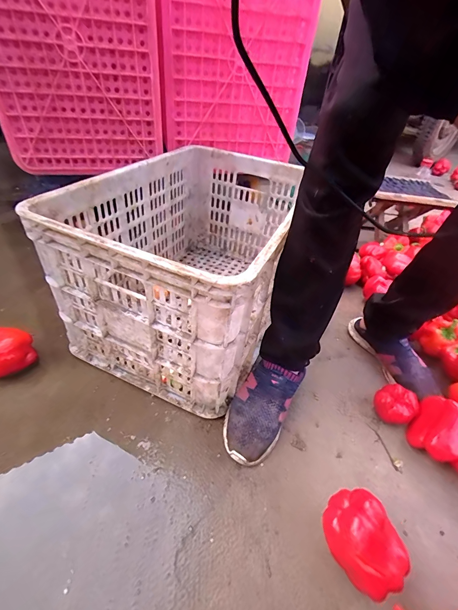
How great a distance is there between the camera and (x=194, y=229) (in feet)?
2.909

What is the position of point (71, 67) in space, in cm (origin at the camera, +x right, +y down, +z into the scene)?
(-33.0, -49.7, 63.9)

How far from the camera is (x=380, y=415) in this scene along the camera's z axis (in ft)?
1.694

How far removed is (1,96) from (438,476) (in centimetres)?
107.0

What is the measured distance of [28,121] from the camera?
67.5 cm

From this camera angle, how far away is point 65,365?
0.586m

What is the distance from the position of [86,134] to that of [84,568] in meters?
0.823

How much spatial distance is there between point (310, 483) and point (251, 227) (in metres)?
0.609

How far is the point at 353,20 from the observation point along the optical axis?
28.89 inches

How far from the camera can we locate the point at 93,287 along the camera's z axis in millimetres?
437

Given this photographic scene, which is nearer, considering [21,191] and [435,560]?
[435,560]

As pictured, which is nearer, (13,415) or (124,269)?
(124,269)

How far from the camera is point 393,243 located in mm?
1001

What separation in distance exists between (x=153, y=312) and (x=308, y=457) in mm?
331

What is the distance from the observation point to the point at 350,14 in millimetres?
726

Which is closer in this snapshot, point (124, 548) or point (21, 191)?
point (124, 548)

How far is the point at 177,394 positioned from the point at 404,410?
38.3 centimetres

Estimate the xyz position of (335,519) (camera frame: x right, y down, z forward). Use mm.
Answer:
(127, 255, 363)

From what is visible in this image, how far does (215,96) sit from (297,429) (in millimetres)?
774

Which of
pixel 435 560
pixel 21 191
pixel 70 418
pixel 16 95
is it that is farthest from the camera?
pixel 21 191

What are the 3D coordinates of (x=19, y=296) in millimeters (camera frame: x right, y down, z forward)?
(-492, -21, 717)

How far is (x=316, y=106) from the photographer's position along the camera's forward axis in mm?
818

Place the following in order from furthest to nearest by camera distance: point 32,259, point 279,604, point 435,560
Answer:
point 32,259, point 435,560, point 279,604
